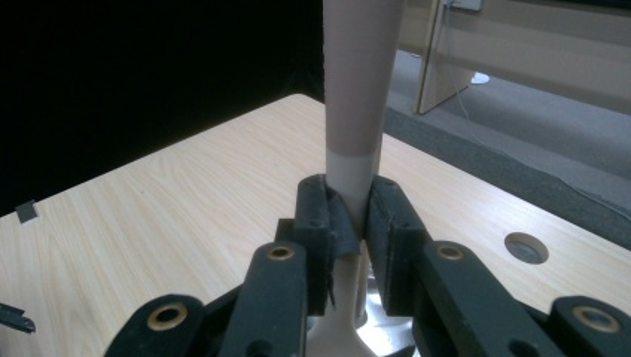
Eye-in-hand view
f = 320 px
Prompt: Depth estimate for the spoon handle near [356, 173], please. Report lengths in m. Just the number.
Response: 0.09

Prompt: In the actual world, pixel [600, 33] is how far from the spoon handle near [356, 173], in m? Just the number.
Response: 1.69

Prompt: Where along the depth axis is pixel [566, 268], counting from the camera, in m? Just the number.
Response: 0.38

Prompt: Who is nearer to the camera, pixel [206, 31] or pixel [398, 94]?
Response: pixel [206, 31]

